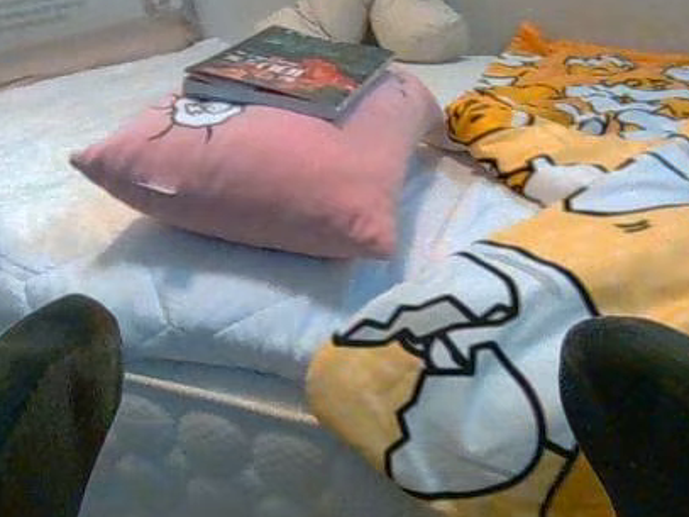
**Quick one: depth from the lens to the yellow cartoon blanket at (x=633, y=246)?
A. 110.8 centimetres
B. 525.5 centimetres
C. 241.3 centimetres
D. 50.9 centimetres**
D

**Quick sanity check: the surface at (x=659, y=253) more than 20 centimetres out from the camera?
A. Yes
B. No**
A

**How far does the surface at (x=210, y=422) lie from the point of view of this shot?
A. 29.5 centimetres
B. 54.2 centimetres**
B

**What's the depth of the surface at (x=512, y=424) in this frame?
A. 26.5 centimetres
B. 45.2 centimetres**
B

